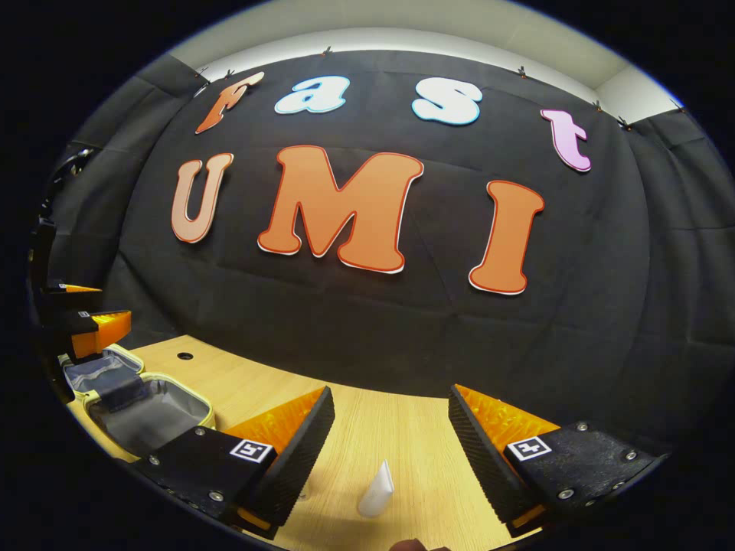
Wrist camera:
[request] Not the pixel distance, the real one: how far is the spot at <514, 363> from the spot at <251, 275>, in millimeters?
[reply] 716 mm
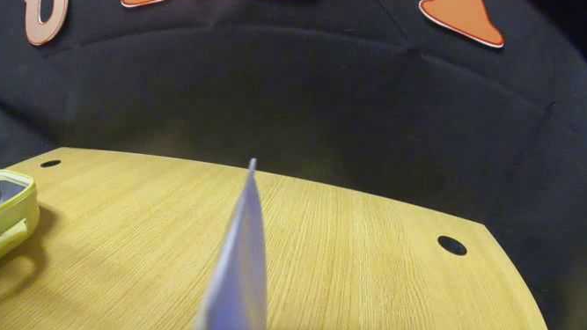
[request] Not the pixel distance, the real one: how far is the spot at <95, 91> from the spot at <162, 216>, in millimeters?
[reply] 396 mm
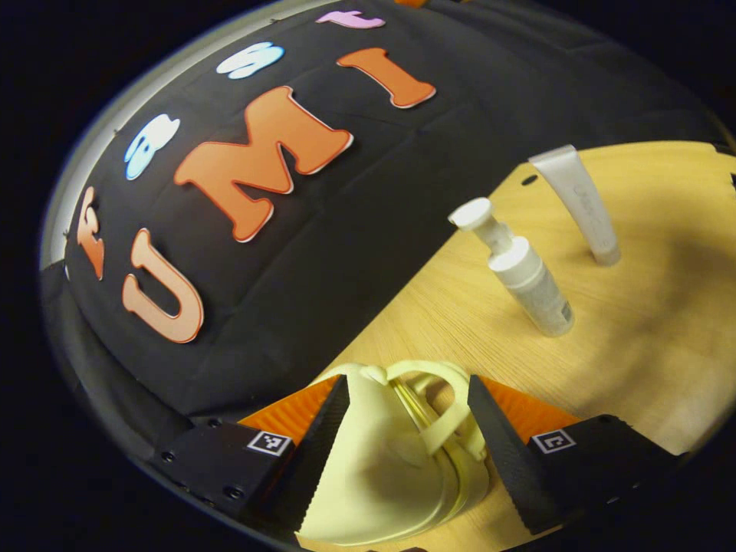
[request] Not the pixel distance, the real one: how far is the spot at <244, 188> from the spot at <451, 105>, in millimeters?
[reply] 692 mm
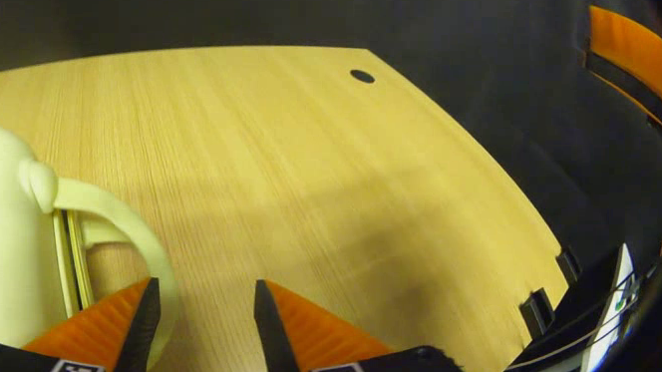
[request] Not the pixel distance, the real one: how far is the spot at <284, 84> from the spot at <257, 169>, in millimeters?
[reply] 222 mm
